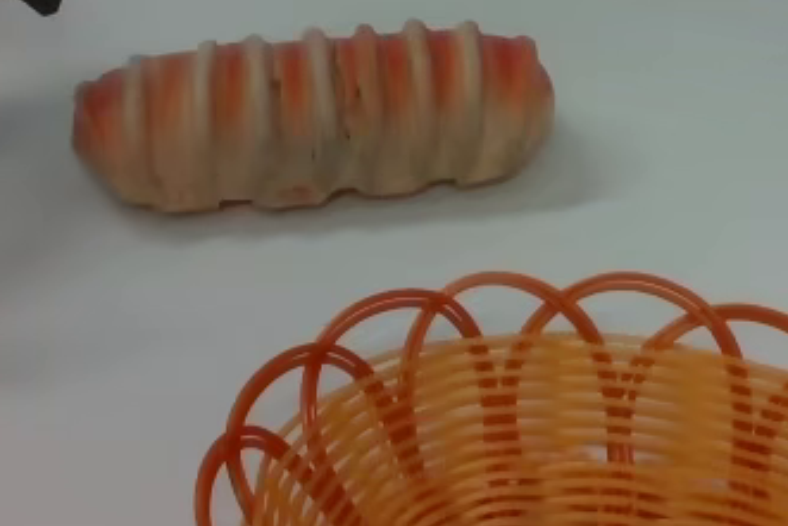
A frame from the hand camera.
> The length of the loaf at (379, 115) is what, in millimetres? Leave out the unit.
144
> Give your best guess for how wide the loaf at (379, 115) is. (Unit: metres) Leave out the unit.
0.052
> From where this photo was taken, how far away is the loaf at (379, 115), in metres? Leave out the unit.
0.426
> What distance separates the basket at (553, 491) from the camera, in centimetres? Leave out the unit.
30.6
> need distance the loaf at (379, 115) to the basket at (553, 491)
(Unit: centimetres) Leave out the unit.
14.9
